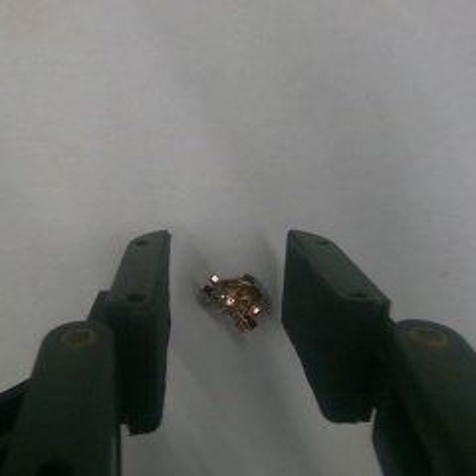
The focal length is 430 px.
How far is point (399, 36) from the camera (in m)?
0.115
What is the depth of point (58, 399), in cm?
5.4
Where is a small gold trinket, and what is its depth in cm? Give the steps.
Position in the image: (233, 294)
Edge pixels: (211, 275), (259, 314)
Span in pixels = √((259 - 211)² + (314 - 275)²) = 62 px
Actual span ≈ 1.6 cm
Distance from the camera = focal length × actual span / span in pixels = 430 × 1.6 / 62 = 11.1 cm
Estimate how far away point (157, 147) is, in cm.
11.5
